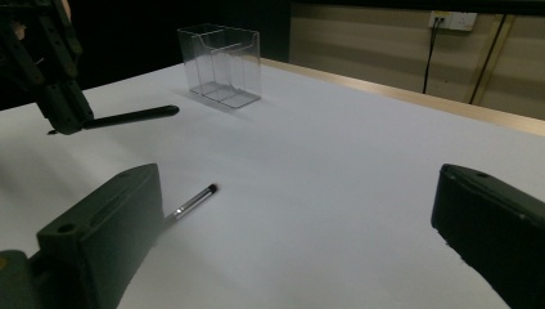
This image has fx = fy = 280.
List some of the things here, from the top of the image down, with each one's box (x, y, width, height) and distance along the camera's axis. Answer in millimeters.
- white power outlet: [428, 10, 24, 18], 1207 mm
- white power outlet: [450, 12, 27, 19], 1181 mm
- clear acrylic pen holder: [177, 24, 84, 84], 392 mm

